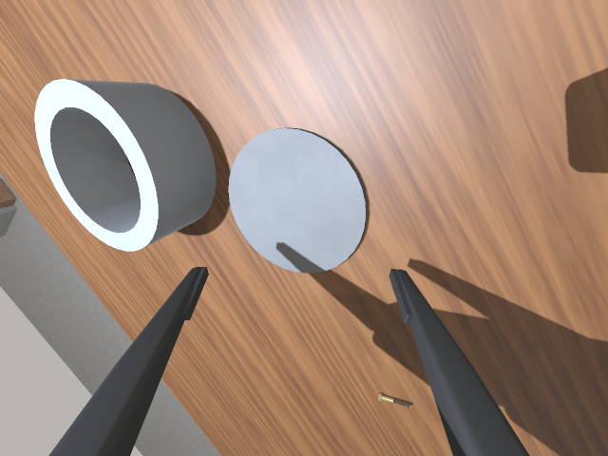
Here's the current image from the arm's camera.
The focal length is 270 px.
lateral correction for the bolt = Right.
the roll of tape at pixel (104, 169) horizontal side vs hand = Left.
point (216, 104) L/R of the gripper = Left.
